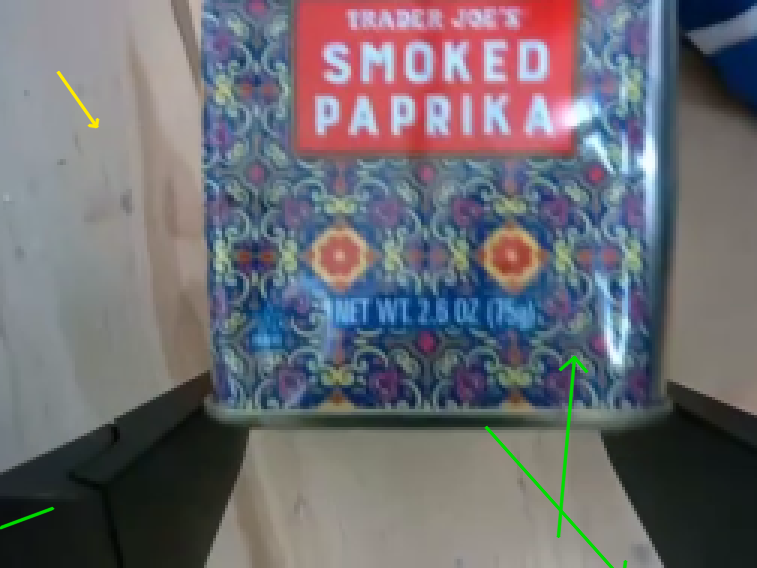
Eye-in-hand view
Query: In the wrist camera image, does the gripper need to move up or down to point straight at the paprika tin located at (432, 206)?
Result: Up.
